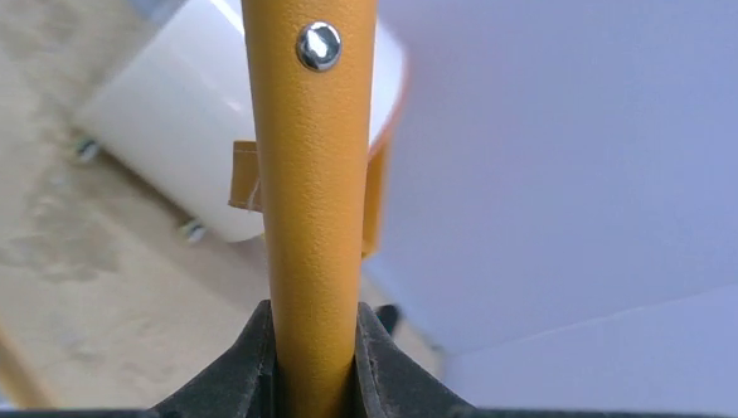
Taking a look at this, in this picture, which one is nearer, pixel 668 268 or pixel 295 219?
pixel 295 219

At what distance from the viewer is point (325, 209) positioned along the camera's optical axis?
87 mm

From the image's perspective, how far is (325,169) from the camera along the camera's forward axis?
85 millimetres

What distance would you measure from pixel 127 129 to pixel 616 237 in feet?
1.910

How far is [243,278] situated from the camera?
1.913 feet

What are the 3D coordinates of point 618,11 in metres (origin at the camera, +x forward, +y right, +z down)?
(0.554, 0.235, -0.185)

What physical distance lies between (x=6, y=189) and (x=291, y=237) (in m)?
0.420

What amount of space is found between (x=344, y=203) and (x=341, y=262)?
0.010 m

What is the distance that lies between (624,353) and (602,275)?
0.342 ft

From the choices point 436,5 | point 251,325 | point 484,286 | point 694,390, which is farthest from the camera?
point 484,286

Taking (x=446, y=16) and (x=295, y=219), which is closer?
(x=295, y=219)

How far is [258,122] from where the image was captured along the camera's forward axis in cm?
8.5

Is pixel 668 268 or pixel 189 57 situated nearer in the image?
pixel 189 57

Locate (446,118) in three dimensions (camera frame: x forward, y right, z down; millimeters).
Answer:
(650, 87, -102)

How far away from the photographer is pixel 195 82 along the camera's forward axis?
367 millimetres

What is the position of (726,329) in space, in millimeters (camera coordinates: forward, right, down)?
(676, 424, 145)

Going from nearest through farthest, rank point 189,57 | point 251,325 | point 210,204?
point 251,325, point 189,57, point 210,204

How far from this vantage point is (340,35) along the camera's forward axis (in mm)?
80

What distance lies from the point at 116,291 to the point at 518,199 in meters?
0.476

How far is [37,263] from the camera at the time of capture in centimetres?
40.4

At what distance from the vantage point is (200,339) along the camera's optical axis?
505 mm

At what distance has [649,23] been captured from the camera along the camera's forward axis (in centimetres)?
55.5

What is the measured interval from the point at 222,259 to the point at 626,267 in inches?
20.19
